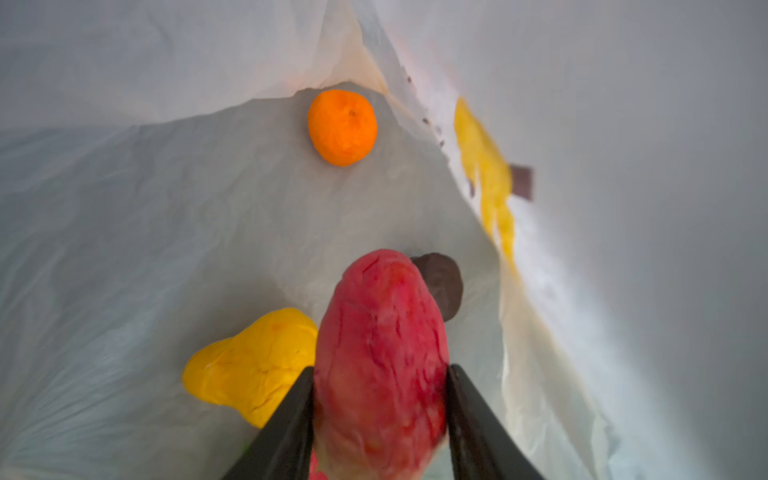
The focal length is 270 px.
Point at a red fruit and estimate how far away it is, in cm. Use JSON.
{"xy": [381, 317], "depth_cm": 8.0}
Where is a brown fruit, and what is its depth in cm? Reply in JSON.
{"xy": [447, 287], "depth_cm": 22.1}
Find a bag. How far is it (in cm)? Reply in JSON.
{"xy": [167, 217], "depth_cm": 18.5}
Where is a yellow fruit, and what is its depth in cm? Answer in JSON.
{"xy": [249, 365], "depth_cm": 15.3}
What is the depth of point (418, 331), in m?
0.082
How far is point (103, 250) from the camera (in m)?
0.170
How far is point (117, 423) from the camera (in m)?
0.163
